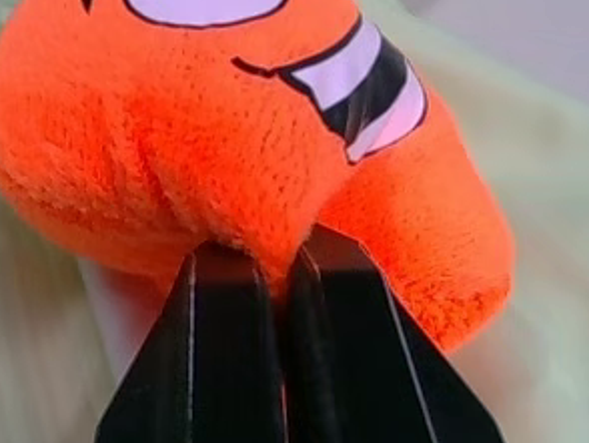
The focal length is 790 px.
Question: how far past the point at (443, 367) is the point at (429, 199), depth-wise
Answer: The point at (429, 199) sits 3.8cm further back.

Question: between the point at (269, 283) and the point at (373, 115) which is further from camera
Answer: The point at (373, 115) is deeper.

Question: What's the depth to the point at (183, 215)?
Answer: The point at (183, 215) sits about 9.0cm away.

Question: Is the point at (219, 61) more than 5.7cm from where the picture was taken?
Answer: Yes.

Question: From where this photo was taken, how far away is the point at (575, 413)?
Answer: Roughly 12.3cm from the viewpoint.

